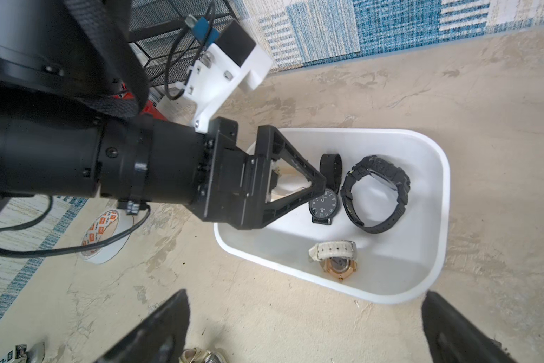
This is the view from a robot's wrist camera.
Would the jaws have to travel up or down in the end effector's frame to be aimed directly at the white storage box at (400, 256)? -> down
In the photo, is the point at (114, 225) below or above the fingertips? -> above
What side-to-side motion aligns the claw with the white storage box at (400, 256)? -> right by 10.0 cm
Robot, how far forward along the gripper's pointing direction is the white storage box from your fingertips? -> 13.0 cm
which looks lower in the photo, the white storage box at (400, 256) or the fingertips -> the fingertips
